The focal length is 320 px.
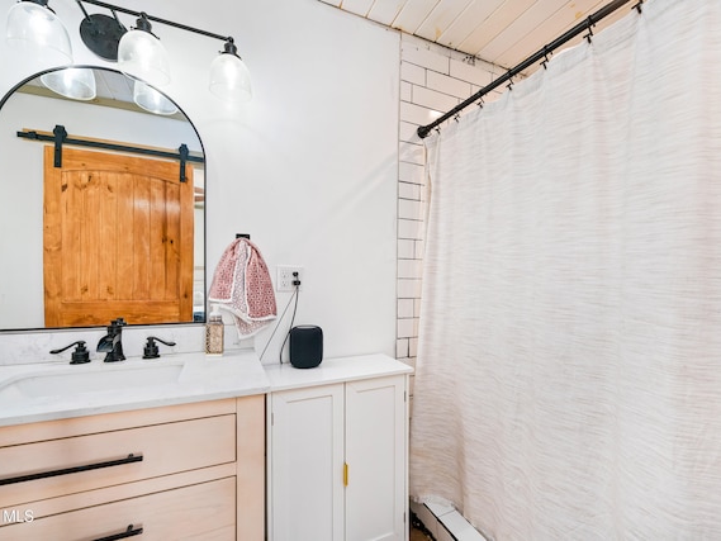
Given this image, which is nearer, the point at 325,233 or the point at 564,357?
the point at 564,357

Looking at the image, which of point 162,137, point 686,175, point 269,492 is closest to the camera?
point 686,175

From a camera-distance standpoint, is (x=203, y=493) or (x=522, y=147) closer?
(x=203, y=493)

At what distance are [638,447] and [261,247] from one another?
1.45m

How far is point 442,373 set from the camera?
1.57 metres

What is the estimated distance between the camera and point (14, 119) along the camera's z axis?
3.90 feet

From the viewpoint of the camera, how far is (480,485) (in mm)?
1349

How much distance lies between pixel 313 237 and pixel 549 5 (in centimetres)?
159

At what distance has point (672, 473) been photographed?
72 centimetres

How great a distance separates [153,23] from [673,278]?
6.49ft

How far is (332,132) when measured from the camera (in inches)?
63.6

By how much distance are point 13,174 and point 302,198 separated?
102cm

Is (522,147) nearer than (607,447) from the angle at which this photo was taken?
No

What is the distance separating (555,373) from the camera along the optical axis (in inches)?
41.8

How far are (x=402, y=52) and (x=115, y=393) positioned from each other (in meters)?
1.97

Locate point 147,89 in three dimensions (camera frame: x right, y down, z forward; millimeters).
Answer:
(-849, -726, 1327)

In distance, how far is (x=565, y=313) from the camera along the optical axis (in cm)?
103

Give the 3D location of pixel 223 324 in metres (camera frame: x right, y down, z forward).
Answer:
(-0.57, 0.23, 1.38)

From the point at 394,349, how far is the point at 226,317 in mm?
868

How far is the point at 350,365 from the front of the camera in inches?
58.0

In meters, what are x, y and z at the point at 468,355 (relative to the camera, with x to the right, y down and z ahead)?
(0.49, 0.38, 1.43)

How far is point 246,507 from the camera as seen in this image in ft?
3.32

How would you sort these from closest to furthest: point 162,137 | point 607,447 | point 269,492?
point 607,447, point 269,492, point 162,137
